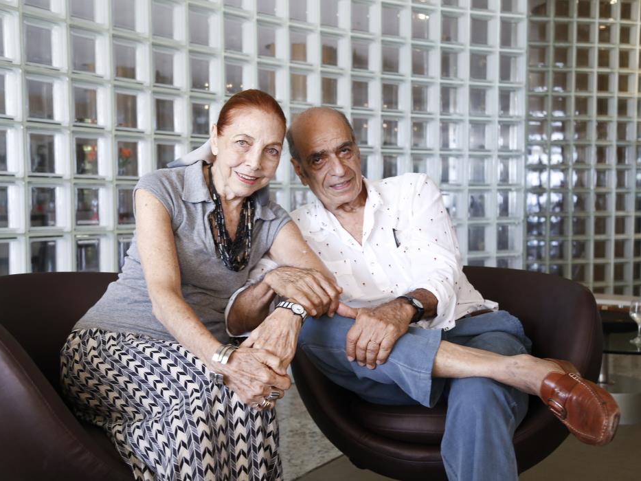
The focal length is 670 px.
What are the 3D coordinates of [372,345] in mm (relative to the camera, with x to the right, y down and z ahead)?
(120, 245, 1558)

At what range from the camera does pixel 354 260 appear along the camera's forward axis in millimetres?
2018

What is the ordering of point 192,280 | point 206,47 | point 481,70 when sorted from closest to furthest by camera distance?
1. point 192,280
2. point 206,47
3. point 481,70

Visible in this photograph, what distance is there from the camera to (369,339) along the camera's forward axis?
5.11 ft

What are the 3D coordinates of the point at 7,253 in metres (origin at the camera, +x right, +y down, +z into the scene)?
(-1.07, 0.04, 2.26)

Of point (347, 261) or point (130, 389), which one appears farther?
point (347, 261)

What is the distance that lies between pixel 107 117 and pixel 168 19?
1.71ft

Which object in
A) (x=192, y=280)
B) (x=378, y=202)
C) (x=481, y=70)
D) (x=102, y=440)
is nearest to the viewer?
(x=102, y=440)

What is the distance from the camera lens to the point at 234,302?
1.72 meters

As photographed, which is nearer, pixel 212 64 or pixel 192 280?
pixel 192 280

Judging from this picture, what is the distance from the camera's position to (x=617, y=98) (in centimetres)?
459

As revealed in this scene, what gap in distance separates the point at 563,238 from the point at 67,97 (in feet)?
11.4

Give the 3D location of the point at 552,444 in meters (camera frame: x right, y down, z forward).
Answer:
(0.56, 0.49, 1.61)

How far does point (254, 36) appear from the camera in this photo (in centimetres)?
293

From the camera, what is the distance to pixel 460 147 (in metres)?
3.66

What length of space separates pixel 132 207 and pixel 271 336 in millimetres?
1397

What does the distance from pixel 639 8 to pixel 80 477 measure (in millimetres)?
4792

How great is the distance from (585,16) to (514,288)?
3.21 meters

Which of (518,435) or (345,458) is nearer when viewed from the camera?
(518,435)

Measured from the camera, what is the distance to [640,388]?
114 inches

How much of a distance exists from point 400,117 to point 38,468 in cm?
263

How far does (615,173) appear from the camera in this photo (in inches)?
184

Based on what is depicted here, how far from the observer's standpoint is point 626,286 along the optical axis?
15.7 feet
